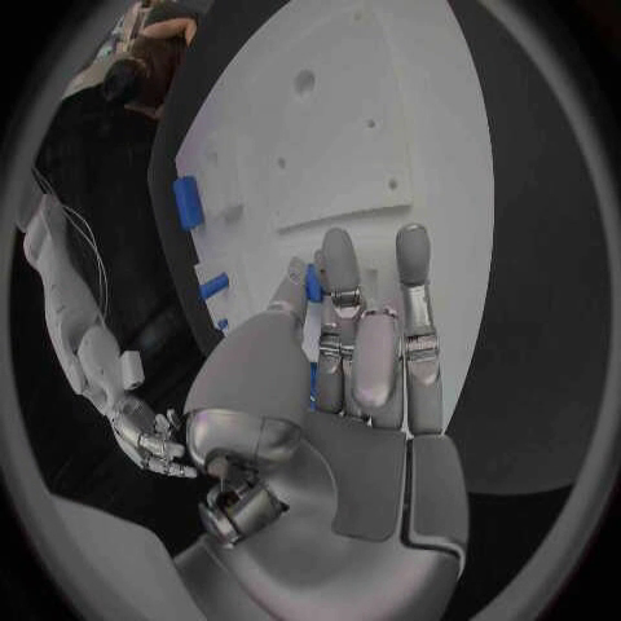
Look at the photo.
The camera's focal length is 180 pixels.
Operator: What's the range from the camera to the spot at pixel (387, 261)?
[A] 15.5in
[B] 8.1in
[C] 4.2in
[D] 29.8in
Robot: [C] 4.2in
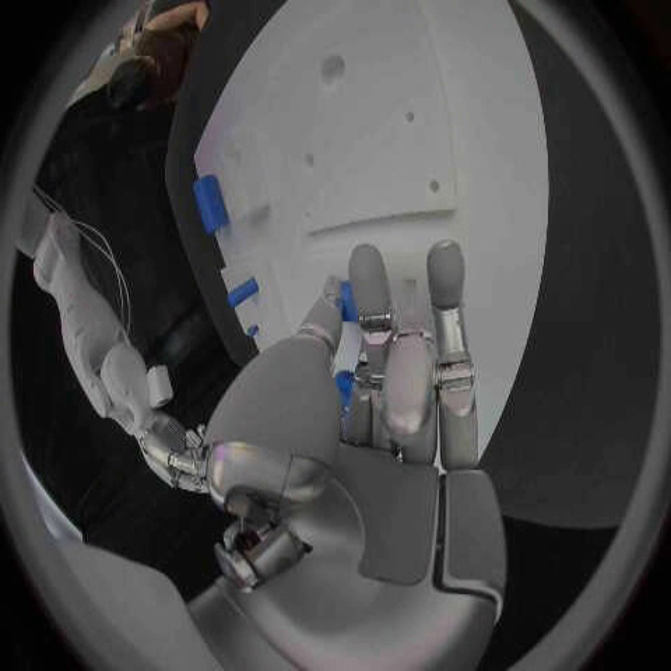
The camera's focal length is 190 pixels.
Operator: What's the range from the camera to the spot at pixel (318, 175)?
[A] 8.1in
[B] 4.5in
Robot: [B] 4.5in
